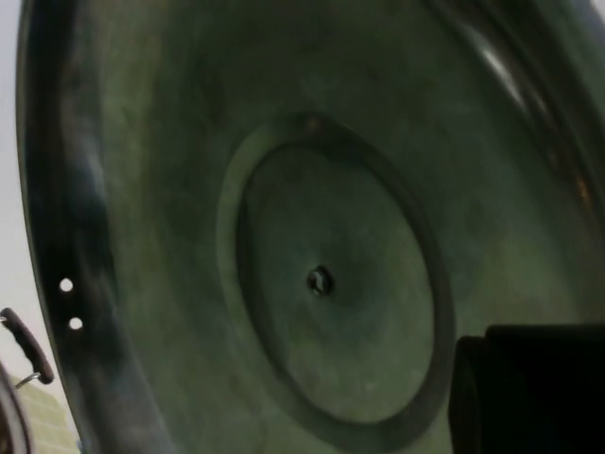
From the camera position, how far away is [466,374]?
0.102m
